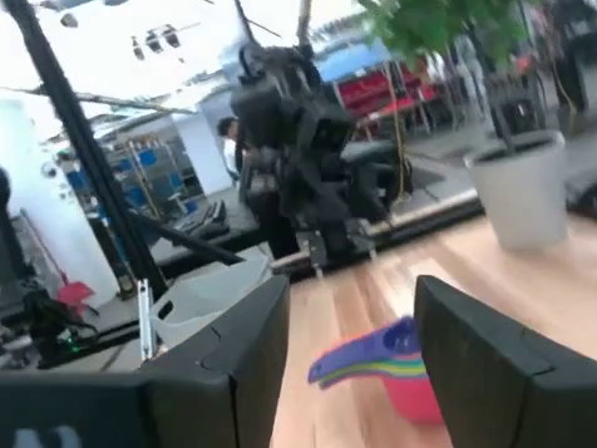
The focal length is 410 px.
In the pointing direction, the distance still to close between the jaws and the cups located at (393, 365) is 18.4cm.
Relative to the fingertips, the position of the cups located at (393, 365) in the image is lower.
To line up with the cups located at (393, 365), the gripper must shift right.
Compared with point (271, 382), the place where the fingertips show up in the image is higher.
